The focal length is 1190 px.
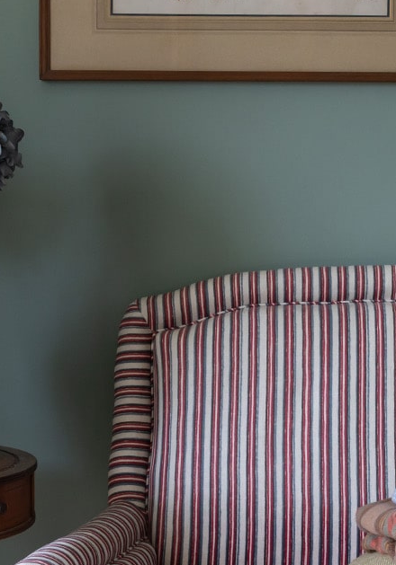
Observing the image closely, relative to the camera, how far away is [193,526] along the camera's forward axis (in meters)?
2.09

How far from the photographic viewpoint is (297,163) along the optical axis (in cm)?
239

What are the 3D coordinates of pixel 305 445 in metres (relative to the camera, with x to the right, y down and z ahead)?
(0.19, 0.29, 2.12)

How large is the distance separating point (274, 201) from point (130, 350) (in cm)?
45

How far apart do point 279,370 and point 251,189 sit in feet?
1.39

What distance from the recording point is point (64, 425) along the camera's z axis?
242cm

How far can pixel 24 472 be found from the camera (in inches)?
78.9

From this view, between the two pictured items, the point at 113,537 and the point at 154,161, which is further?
the point at 154,161

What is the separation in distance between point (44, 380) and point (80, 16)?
73 cm

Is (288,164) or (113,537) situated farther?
(288,164)

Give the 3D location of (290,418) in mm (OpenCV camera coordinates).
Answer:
(166, 245, 2135)

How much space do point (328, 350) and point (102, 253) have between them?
53cm

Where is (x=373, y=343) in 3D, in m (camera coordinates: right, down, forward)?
(0.32, 0.11, 2.17)

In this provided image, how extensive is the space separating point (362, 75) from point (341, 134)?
0.12 meters

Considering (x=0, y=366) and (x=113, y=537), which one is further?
(x=0, y=366)

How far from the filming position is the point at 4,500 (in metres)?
1.94

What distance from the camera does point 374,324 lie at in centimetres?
218

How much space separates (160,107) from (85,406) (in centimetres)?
62

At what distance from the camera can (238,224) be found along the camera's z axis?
241 cm

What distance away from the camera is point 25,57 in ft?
7.89

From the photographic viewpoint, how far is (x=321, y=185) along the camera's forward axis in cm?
239
